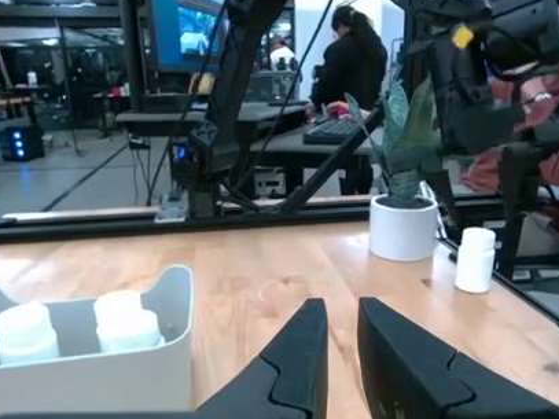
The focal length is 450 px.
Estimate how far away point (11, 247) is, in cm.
69.9
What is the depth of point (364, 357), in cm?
9.7
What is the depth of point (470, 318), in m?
0.476
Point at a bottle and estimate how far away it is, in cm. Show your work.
Position in the image: (475, 258)
Edges: (472, 291), (479, 229)
Span in the image = √((479 - 472)² + (291 - 229)²) = 62 px
Actual span ≈ 7.6 cm
Depth = focal length × actual span / span in the image = 450 × 7.6 / 62 = 55.2 cm
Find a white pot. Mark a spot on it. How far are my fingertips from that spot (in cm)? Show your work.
Where the fingertips would meet: pixel (338, 311), depth ≈ 11.0 cm
White pot: pixel (401, 227), depth ≈ 61.3 cm
Forward = object depth - fingertip depth = 61.3 - 11.0 = 50.3 cm
Right of the fingertips ≈ 13.3 cm
Down from the fingertips ≈ -2.8 cm
Total distance = √(forward² + right² + down²) = √(50.3² + 13.3² + (-2.8)²) = 52.1 cm
